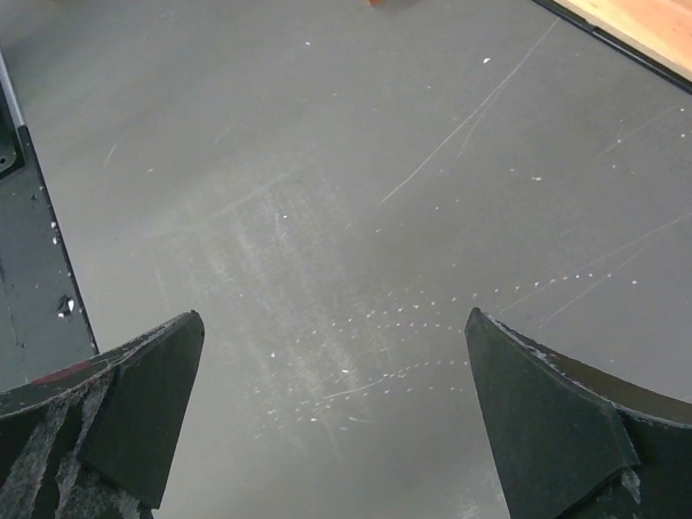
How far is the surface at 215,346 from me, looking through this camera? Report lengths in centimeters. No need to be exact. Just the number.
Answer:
35
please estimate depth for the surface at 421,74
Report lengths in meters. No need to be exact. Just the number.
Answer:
0.38
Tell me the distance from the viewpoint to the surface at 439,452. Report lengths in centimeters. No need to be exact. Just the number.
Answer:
30
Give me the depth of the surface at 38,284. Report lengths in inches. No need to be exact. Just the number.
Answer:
16
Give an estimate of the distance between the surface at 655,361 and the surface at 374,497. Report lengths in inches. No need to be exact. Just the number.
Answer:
8
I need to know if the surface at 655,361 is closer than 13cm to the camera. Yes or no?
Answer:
No.
